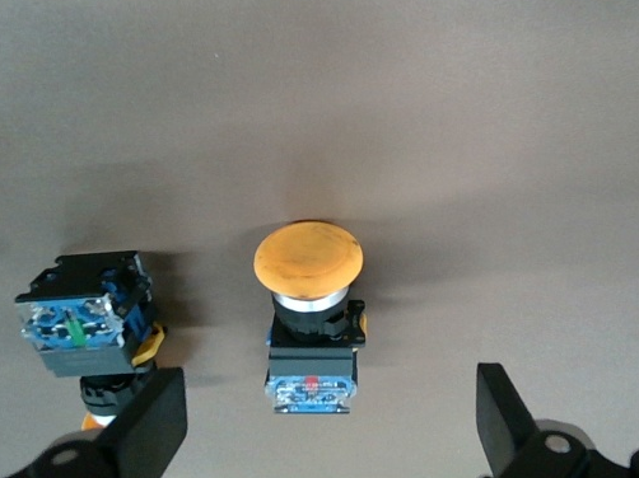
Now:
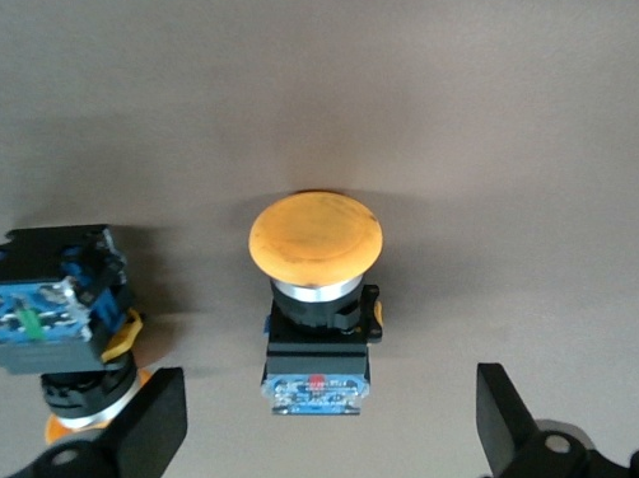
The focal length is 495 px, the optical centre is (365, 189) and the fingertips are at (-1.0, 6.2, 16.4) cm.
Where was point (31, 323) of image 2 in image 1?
[76, 332]
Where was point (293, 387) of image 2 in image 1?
[291, 387]
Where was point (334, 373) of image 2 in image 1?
[326, 375]
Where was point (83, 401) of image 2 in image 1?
[115, 400]
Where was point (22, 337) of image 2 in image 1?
[68, 344]
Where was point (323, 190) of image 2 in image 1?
[316, 219]
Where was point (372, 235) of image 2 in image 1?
[353, 256]
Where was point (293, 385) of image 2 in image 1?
[291, 386]
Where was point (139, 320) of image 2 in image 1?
[162, 332]
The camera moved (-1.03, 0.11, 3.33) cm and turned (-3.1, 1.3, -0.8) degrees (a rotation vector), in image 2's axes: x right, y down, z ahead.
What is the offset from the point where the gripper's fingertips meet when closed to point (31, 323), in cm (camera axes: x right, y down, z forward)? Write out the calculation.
Match in image 1: (76, 332)
Lens distortion: small
Without the rotation = (76, 332) rotated by (3.1, -1.3, 0.8) degrees = (63, 301)
Parallax in x = 63 - 31 = 32 px
Pixels from centre = 63 - 365 = -302 px
Depth = (focal length · move right - pixels from centre · move ahead) / parallax = (495 · (-1.03) - (-302) · 3.33) / 32 = (-509.85 - (-1005.66)) / 32 = 495.81 / 32 = 15.5 cm
Right of the camera ≈ -10.6 cm
Down from the camera ≈ 4.3 cm
Offset = (right, down, depth) - fingertips = (-10.6, 4.3, 15.5) - (-1.0, 6.2, 16.4) = (-9.6, -1.9, -0.9) cm
Would the fingertips close on that exact spot? no
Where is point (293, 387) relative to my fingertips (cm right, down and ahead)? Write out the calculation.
Match in image 1: (291, 387)
Lens distortion: small
Without the rotation = (291, 387) rotated by (3.1, -1.3, 0.8) degrees = (279, 356)
Parallax in y = 356 - 387 = -31 px
Pixels from centre = 356 - 189 = 167 px
Depth = (focal length · move down - pixels from centre · move ahead) / parallax = (495 · 0.11 - 167 · 3.33) / (-31) = (54.45 - 556.11) / (-31) = -501.66 / (-31) = 16.2 cm
Right of the camera = (x - centre x) · depth / focal length = (293 - 365) · 16.2 / 495 = -2.4 cm
Down from the camera = (y - centre y) · depth / focal length = (387 - 189) · 16.2 / 495 = 6.5 cm
Offset = (right, down, depth) - fingertips = (-2.4, 6.5, 16.2) - (-1.0, 6.2, 16.4) = (-1.4, 0.3, -0.2) cm
Would the fingertips close on that exact spot? yes
